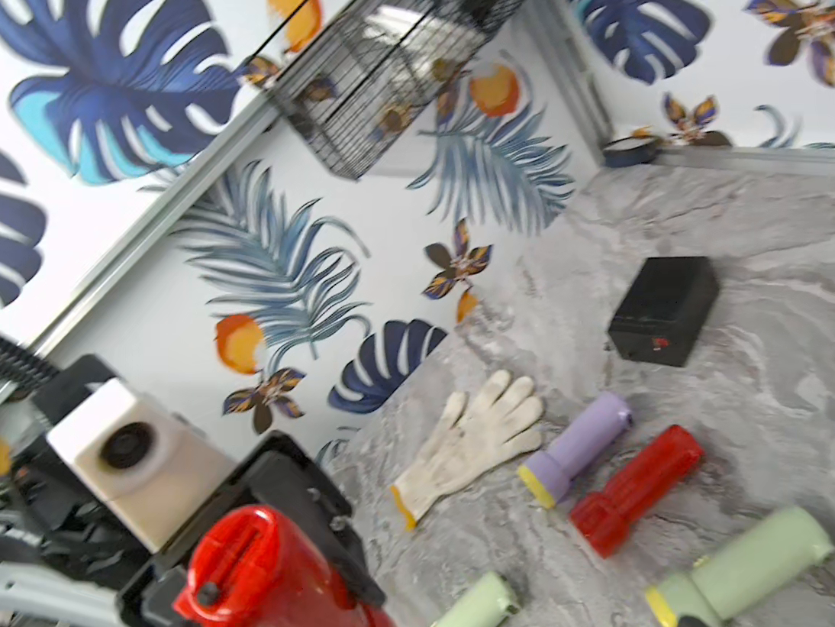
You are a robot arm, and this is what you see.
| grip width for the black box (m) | 0.079 |
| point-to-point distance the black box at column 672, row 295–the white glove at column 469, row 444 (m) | 0.275 |
